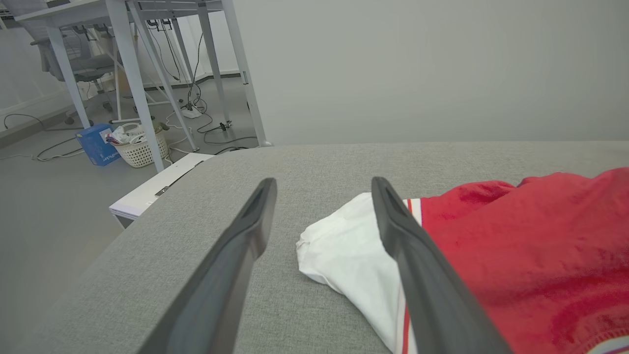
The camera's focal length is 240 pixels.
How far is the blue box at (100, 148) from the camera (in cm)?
127.6
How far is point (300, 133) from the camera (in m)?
0.717
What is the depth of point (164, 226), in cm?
30.8
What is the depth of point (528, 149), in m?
0.352
